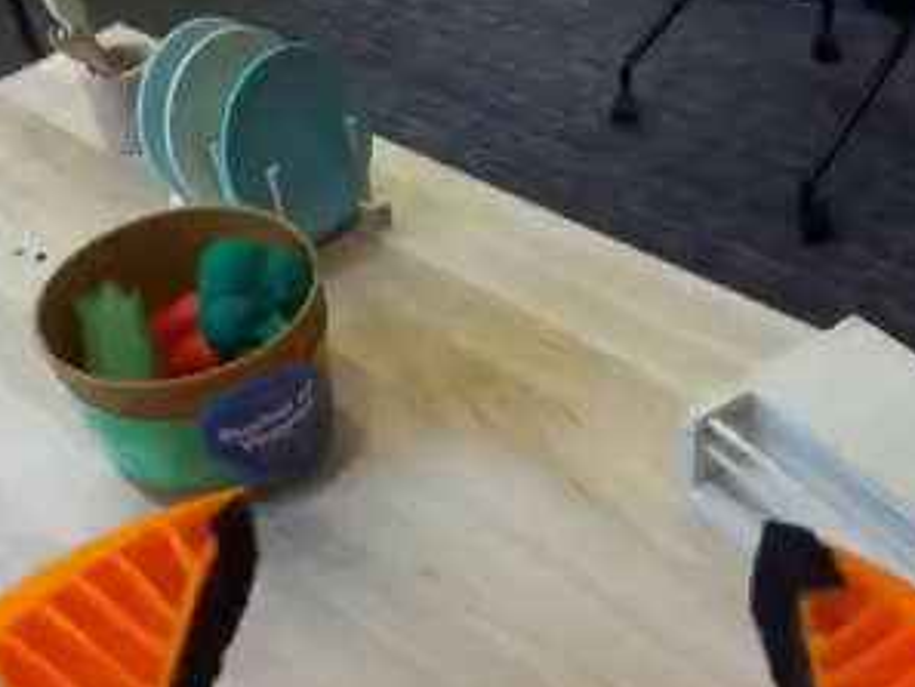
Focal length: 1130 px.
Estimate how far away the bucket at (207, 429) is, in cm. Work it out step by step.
Real span ≈ 13.0 cm
Opposite edges: (46, 359), (320, 340)
Span in pixels = √((320 − 46)² + (359 − 340)²) = 275 px
Distance = focal length × real span ÷ span in pixels = 1130 × 13.0 ÷ 275 = 53.4 cm
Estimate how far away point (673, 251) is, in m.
2.103
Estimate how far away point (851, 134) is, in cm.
232.4
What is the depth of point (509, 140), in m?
2.419
